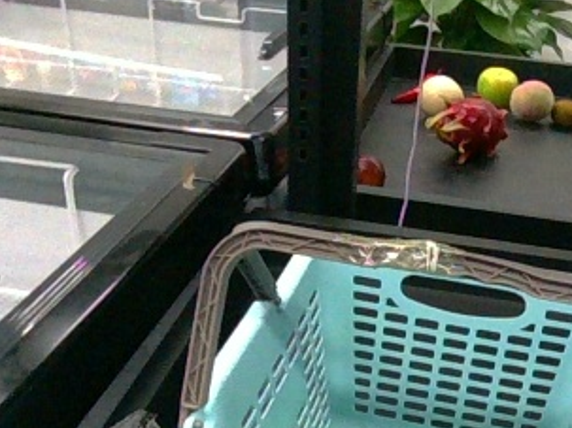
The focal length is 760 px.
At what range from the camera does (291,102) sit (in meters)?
0.920

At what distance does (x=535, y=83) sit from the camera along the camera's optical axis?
146.4cm

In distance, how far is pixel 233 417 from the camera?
49.8 centimetres

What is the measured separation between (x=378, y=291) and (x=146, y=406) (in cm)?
22.6

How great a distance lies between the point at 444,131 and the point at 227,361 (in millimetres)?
870

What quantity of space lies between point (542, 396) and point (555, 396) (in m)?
0.014

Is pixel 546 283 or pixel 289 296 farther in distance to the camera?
pixel 289 296

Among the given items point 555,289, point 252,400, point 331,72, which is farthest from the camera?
point 331,72

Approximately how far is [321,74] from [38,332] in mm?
452

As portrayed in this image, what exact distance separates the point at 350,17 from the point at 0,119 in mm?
460

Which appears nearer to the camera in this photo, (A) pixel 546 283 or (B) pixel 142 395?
(A) pixel 546 283

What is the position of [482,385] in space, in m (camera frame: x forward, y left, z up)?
(0.663, -0.179, -0.157)

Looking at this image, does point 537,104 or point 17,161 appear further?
point 537,104

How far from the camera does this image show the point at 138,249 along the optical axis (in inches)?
28.55

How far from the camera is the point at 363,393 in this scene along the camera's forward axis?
70.2cm

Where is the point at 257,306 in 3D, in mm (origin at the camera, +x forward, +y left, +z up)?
(552, 20, -68)

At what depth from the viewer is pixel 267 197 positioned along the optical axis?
1021 millimetres

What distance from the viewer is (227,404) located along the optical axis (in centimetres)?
49.2

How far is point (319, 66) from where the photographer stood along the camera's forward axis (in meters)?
0.892

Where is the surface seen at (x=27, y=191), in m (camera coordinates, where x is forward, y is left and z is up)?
(0.994, 0.317, 0.025)

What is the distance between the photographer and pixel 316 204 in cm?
98.2

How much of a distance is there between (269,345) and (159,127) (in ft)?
1.613

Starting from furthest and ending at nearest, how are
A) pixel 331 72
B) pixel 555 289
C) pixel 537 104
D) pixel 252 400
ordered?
pixel 537 104
pixel 331 72
pixel 252 400
pixel 555 289
